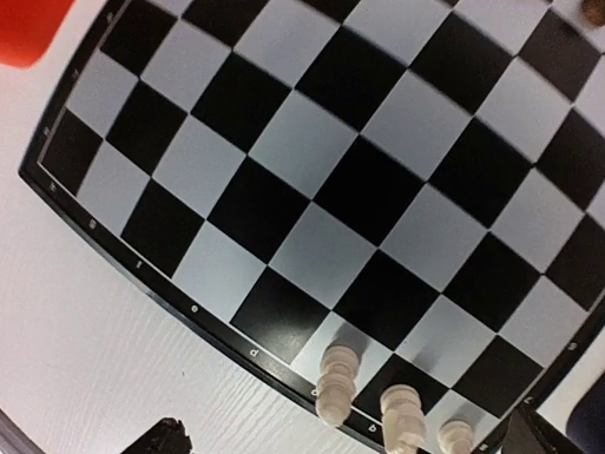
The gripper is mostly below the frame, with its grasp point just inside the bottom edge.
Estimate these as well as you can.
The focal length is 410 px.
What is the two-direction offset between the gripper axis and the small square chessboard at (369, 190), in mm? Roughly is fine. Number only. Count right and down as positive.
10, -36
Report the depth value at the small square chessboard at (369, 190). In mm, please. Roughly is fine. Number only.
154
